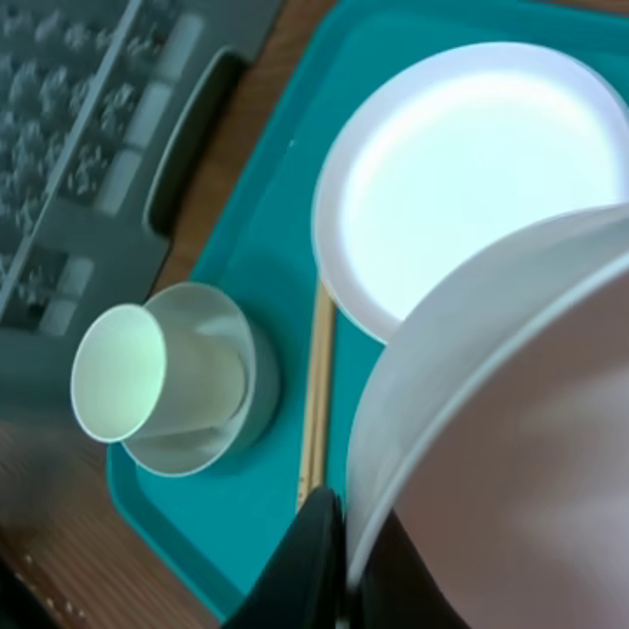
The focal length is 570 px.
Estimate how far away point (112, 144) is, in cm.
38.7
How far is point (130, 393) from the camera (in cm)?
31.4
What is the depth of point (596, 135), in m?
0.296
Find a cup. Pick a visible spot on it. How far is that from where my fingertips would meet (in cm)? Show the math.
Where the fingertips would meet: pixel (343, 520), depth ≈ 9.5 cm
Cup: pixel (158, 378), depth ≈ 30.3 cm
Forward = object depth − fingertip depth = 30.3 − 9.5 = 20.8 cm
Right of the fingertips ≈ -9.9 cm
Down from the fingertips ≈ 0.0 cm
Distance = √(forward² + right² + down²) = √(20.8² + (-9.9)² + 0.0²) = 23.0 cm
